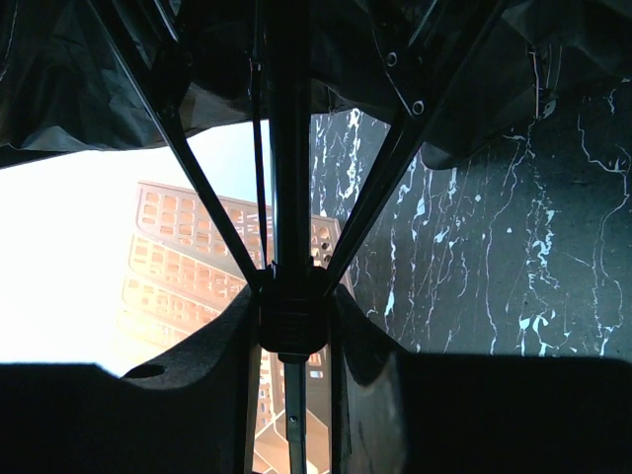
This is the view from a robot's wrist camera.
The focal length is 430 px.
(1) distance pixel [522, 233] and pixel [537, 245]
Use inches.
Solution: 0.7
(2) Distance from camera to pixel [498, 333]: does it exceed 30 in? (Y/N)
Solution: N
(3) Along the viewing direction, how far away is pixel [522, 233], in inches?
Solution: 12.9
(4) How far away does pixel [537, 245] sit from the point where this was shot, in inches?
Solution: 12.3
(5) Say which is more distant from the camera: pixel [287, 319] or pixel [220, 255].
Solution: pixel [220, 255]
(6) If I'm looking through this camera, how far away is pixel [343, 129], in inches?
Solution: 26.0
